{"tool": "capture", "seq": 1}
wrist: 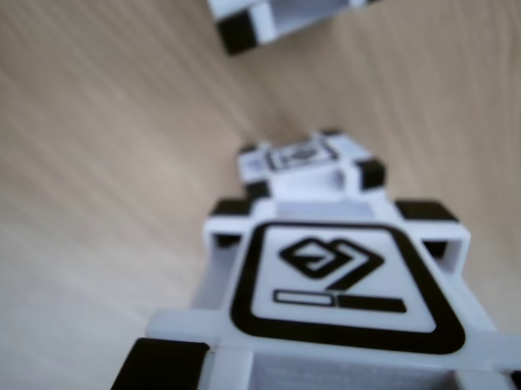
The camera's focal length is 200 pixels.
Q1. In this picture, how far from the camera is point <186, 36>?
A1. Looks like 9.7 cm.

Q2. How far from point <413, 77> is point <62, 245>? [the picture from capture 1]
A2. 24.6 cm or so.

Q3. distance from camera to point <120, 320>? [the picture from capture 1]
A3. I'd estimate 16.8 cm.

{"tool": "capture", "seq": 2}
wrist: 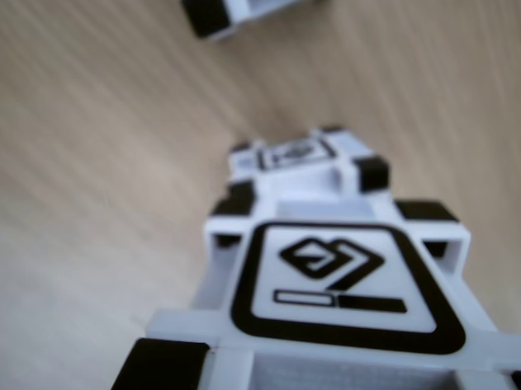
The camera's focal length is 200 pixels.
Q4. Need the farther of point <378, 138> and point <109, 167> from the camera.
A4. Point <378, 138> is deeper.

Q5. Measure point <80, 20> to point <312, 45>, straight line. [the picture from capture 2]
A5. I get 10.2 cm.

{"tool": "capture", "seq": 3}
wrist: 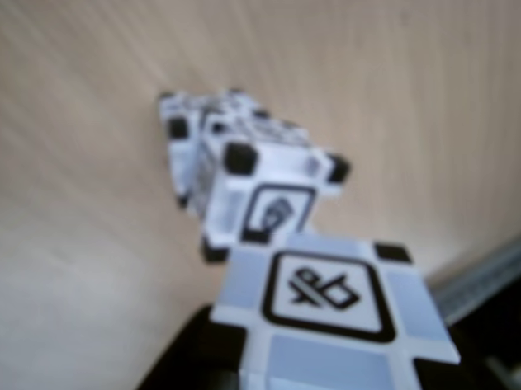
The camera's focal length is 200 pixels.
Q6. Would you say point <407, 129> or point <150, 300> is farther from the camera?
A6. Probably point <150, 300>.

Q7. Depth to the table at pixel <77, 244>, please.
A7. 21.1 cm.

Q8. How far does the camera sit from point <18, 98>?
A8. Roughly 14.3 cm from the viewpoint.

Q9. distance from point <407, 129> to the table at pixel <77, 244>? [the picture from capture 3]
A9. Looks like 33.0 cm.

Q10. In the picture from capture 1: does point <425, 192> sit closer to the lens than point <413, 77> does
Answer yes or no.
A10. No

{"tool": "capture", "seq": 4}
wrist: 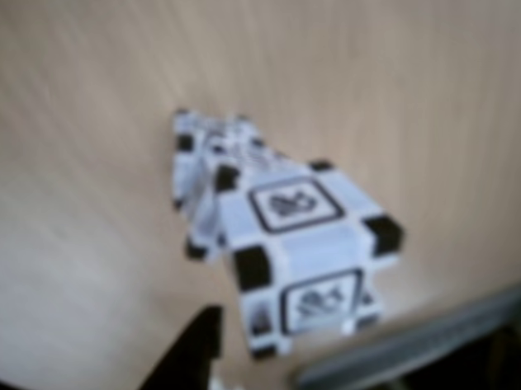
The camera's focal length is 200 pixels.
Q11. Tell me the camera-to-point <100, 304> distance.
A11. Its depth is about 25.0 cm.

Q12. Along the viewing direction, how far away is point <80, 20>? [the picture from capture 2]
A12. Depth: 7.8 cm.

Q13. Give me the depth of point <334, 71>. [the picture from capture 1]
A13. It's about 11.3 cm away.

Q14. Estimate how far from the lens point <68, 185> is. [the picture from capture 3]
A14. Approximately 18.2 cm.

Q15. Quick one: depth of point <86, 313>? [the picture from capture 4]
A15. Close to 25.5 cm.

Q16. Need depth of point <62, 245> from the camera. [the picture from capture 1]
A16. The camera is 13.2 cm from point <62, 245>.

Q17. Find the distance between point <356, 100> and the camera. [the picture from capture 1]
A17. Looks like 12.1 cm.

